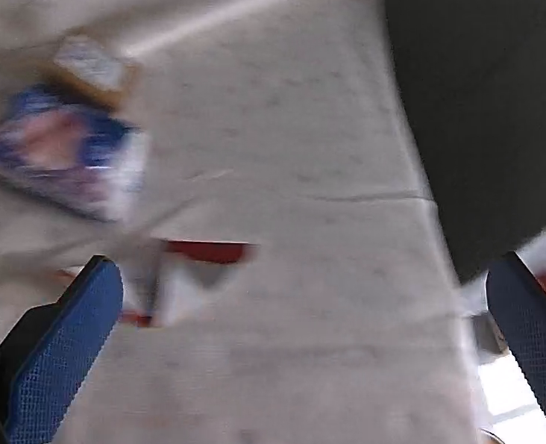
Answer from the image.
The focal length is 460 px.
[request] dist the white tablecloth @ x=273, y=116 to pixel x=13, y=287?
[reply] Around 0.193 m
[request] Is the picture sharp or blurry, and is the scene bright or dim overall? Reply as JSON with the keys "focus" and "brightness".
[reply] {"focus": "blurry", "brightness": "dim"}
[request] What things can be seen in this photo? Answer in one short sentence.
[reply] A pale cloth-covered surface holds a blue patterned packet, a small brown item and a red and white item, with a large dark shape at the upper right and two blue gripper fingers at the edges.
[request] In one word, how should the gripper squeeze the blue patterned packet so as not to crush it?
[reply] Gently
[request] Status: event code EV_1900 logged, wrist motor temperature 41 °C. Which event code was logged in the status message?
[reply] Event code EV_1900
[request] how far away is pixel x=108, y=277 from the camera in this shot
[reply] Around 0.107 m
[request] Report the point-to-point distance between pixel x=271, y=86 and pixel x=295, y=153.
[reply] Around 0.059 m
[request] Estimate how far pixel x=462, y=71 lies from pixel x=108, y=277 in the physical scene.
[reply] Around 0.617 m
